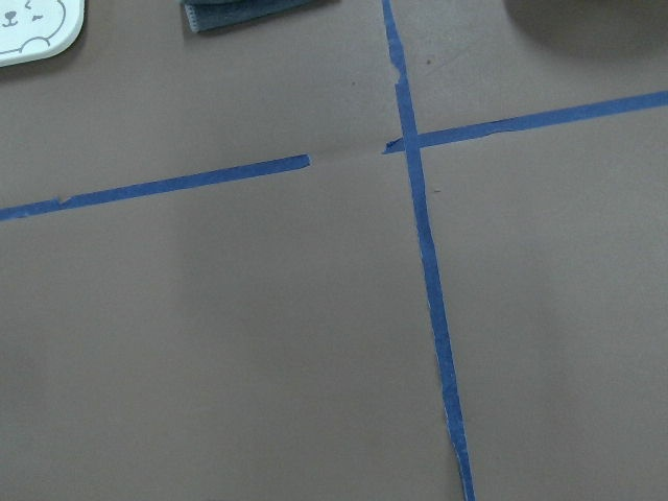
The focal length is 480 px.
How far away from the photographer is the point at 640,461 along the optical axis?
0.28 m

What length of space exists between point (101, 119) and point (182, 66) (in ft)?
0.25

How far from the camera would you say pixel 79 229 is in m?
0.36

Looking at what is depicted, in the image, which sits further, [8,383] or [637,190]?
[8,383]

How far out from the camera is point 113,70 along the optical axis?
0.38 meters

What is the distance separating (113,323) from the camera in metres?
0.34

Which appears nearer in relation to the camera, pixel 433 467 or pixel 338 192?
pixel 433 467

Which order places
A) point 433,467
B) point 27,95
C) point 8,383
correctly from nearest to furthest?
point 433,467
point 8,383
point 27,95

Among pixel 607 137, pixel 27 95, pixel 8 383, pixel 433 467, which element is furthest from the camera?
pixel 27 95

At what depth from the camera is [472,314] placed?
30.6 centimetres

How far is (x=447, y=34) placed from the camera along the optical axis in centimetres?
34.4

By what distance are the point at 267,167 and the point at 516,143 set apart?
0.561 ft

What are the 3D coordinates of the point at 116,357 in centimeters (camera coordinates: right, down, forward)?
(-15.3, 7.6, 33.6)

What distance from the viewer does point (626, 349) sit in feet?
0.95

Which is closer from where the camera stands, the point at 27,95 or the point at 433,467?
the point at 433,467

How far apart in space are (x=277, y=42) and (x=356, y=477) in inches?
12.18

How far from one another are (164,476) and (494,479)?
20.9 centimetres

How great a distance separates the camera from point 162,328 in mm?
335

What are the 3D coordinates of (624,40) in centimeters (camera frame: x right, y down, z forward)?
(19.5, -14.1, 32.4)

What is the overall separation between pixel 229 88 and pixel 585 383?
31.4cm

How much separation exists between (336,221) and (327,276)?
0.04 meters

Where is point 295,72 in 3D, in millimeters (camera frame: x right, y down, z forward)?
(-29, -130, 356)

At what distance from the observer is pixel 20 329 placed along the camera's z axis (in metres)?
0.35
